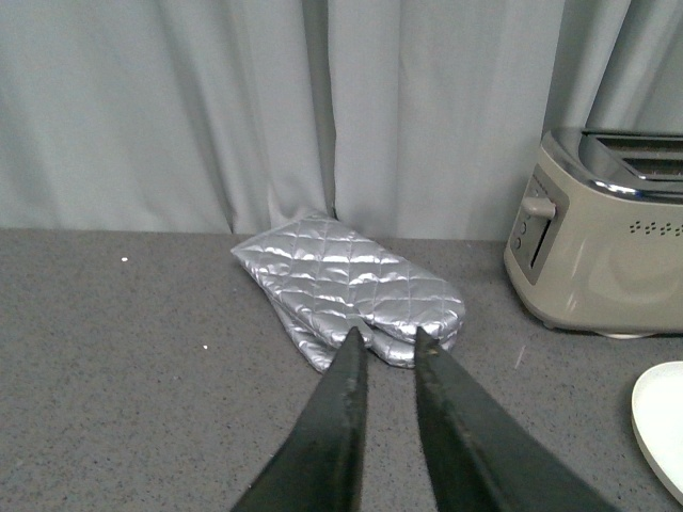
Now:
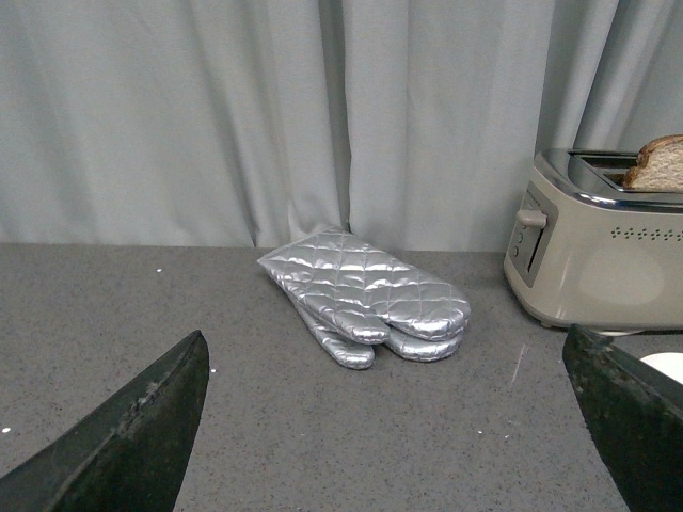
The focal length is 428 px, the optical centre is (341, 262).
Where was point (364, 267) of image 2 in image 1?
[349, 258]
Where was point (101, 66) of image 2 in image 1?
[46, 25]
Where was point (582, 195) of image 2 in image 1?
[597, 183]
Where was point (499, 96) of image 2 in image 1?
[505, 66]
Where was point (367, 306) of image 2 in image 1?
[350, 304]
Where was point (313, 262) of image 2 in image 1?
[292, 253]
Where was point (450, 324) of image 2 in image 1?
[442, 328]
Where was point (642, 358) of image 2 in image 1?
[654, 367]
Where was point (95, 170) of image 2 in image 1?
[50, 146]
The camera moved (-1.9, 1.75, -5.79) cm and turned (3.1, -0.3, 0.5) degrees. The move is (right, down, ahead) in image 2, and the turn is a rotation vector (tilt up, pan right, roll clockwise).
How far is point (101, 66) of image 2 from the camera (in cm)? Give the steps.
Match in image 1: (46, 25)
Lens distortion: small
With the camera's turn undone = (46, 25) rotated by (-3.1, 0.3, -0.5) degrees = (55, 58)
Shift in x = 55 - 101 = -46 px
Pixels from centre = 55 - 341 = -286 px
Depth = (focal length * move right - pixels from centre * move ahead) / shift = (428 * (-1.9) - (-286) * (-5.79)) / (-46) = (-813.2 - 1655.94) / (-46) = -2469.14 / (-46) = 53.7 cm
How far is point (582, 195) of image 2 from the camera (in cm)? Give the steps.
Match in image 1: (597, 183)
Lens distortion: small
With the camera's turn undone = (597, 183) rotated by (-3.1, 0.3, -0.5) degrees = (597, 204)
Shift in x = 597 - 582 = 15 px
Pixels from centre = 597 - 341 = 256 px
Depth = (focal length * move right - pixels from centre * move ahead) / shift = (428 * (-1.9) - 256 * (-5.79)) / 15 = (-813.2 - (-1482.24)) / 15 = 669.04 / 15 = 44.6 cm
